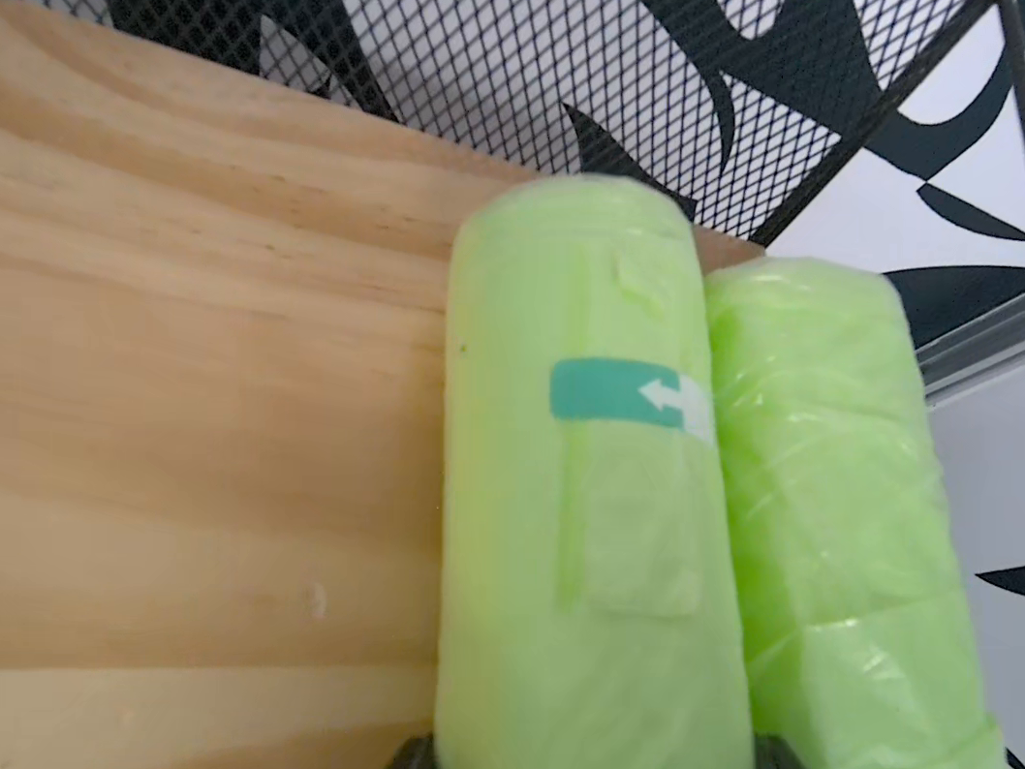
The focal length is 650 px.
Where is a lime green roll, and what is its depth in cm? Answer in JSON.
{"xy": [586, 563], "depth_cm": 8.3}
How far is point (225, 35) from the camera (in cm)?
27.5
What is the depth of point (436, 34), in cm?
27.8
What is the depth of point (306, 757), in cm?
10.4
